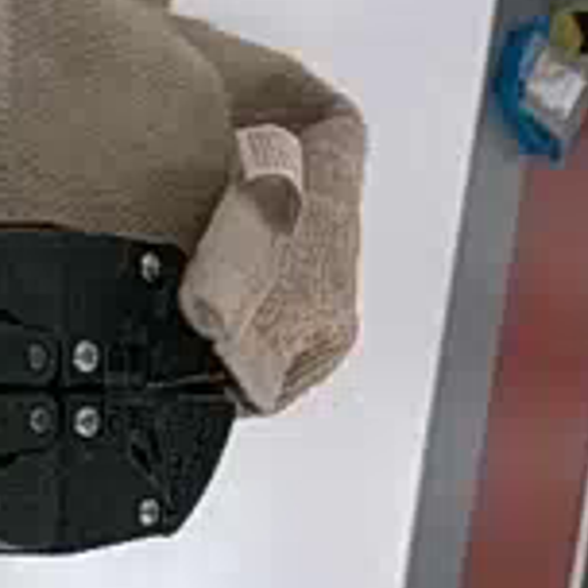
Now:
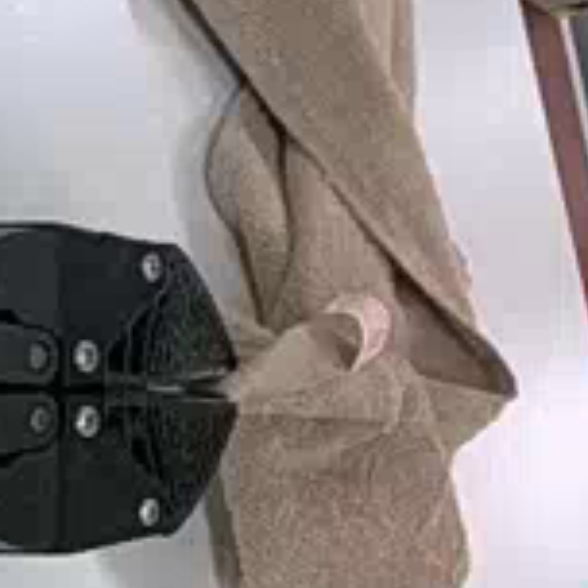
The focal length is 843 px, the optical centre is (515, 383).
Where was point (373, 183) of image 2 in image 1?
out of view
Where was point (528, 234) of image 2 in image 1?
out of view
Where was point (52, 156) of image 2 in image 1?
out of view
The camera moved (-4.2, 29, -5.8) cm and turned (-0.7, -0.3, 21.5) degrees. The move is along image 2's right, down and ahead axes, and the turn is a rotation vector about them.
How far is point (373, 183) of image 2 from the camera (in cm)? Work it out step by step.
Match in image 1: out of view, so can't triangulate
Depth ≈ 31.5 cm
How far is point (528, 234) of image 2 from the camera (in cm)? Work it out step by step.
Match in image 1: out of view, so can't triangulate
Depth ≈ 52.7 cm
